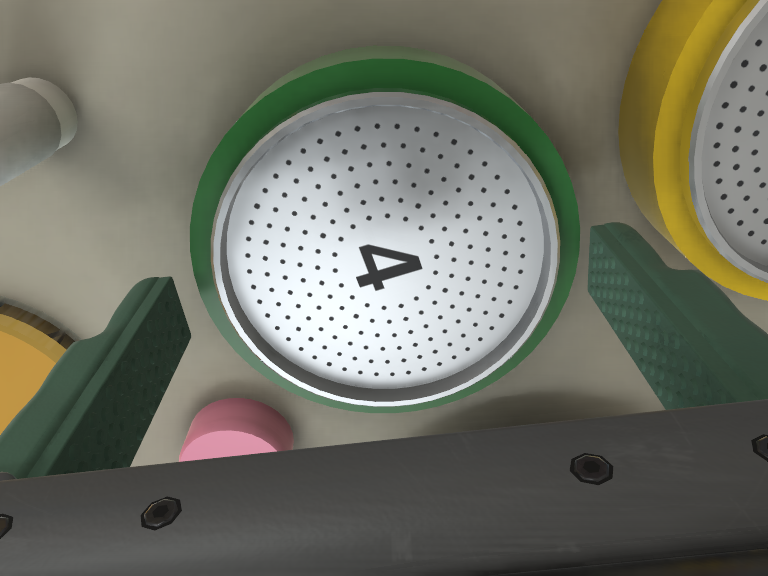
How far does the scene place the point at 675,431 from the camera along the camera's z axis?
2.85 inches

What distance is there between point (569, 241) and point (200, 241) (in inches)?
4.13

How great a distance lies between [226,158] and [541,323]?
0.10 metres

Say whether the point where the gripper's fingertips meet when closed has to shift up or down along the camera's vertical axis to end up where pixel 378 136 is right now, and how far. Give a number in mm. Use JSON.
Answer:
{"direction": "up", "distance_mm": 38}

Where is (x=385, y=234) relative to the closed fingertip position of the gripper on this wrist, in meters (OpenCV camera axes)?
(0.001, -0.014, 0.006)

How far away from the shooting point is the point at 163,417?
234 millimetres

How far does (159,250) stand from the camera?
200 millimetres

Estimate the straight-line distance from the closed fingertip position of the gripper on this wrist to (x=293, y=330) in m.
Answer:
0.04

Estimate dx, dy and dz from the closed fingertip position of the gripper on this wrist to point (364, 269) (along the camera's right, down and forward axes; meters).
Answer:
(-0.005, -0.004, 0.011)

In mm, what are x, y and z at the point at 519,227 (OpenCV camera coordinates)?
(38, -17, 169)

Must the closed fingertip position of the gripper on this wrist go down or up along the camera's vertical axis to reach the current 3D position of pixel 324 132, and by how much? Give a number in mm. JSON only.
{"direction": "up", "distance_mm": 39}

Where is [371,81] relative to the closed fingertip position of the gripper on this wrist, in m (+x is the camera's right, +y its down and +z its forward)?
(-0.003, -0.050, -0.014)

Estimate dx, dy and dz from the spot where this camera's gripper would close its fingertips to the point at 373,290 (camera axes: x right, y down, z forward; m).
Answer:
(-0.003, 0.002, 0.015)

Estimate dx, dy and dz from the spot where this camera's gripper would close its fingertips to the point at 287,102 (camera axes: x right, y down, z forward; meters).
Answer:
(-0.024, -0.046, -0.012)

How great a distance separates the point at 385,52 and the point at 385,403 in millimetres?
104

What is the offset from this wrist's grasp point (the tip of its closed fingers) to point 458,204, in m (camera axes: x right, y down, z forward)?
(0.021, -0.022, 0.002)

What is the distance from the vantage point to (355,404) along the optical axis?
19.2 cm

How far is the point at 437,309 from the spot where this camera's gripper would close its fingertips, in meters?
0.03

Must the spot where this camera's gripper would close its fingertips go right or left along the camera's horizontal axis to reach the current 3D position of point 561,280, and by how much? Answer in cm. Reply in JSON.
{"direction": "right", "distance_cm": 5.3}

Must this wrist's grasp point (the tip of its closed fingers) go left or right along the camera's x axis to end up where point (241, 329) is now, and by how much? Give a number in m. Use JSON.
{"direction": "left", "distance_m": 0.042}
